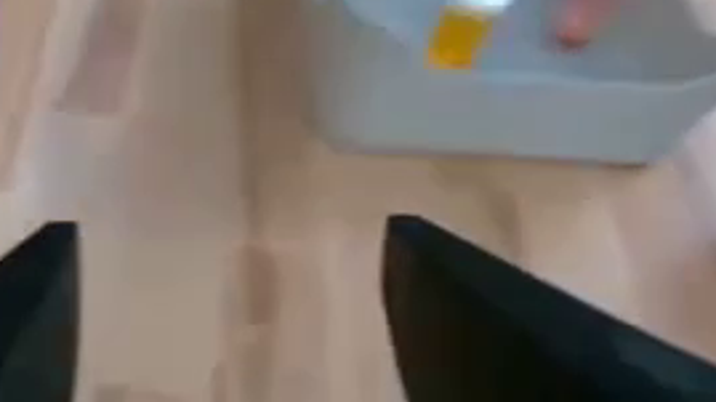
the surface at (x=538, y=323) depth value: 8.3 cm
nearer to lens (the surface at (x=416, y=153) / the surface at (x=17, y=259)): the surface at (x=17, y=259)
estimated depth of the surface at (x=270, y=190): 37.5 cm
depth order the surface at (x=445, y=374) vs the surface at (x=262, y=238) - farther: the surface at (x=262, y=238)
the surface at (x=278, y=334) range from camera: 33.5 cm
